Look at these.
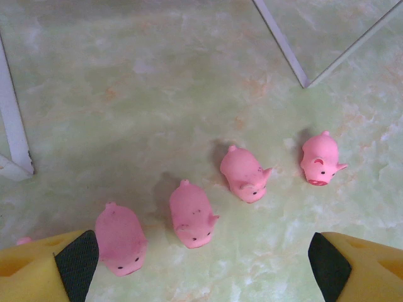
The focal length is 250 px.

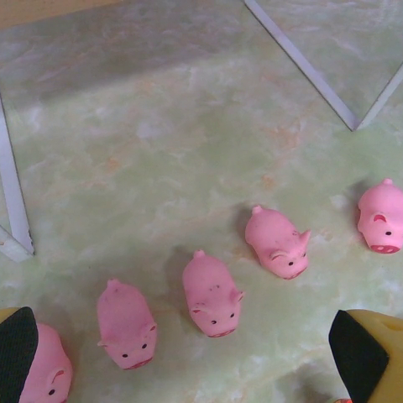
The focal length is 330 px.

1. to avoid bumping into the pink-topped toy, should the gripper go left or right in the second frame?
Left.
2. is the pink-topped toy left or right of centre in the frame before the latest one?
Right.
